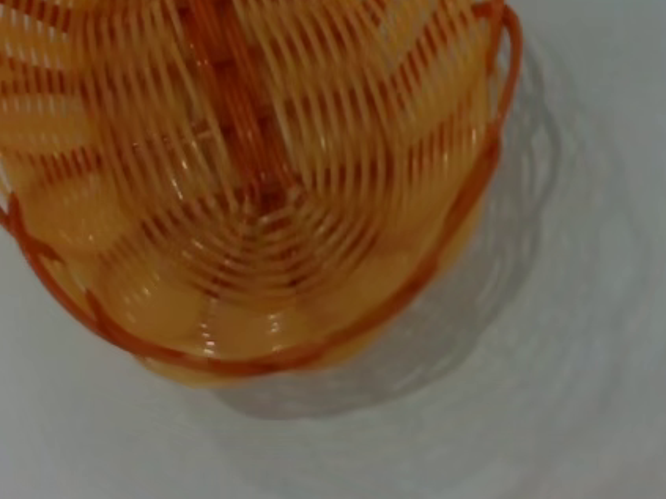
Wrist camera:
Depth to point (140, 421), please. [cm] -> 25.2 cm
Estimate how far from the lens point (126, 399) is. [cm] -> 25.5 cm
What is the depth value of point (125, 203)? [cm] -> 24.5 cm
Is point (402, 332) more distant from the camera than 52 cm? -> no
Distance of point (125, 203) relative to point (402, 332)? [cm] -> 8.1 cm
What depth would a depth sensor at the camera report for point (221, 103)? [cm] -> 25.4 cm
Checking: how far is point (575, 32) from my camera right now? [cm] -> 29.0 cm
